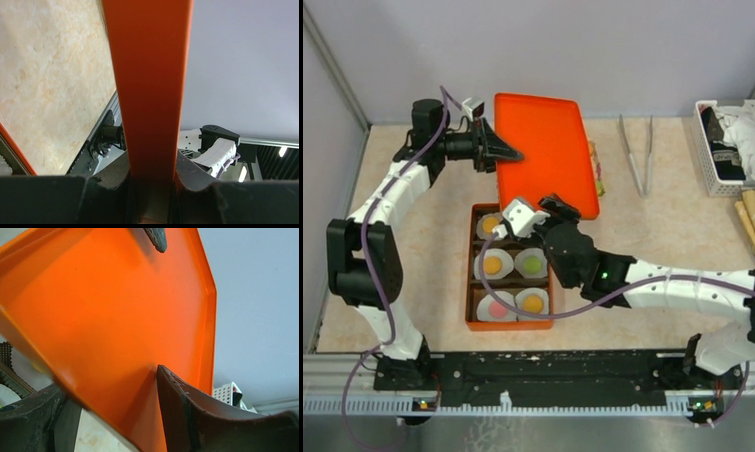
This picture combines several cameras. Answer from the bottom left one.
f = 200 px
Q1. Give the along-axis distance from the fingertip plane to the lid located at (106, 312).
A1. 1.3 centimeters

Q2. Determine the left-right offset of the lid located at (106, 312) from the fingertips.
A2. Left 0.9 centimeters

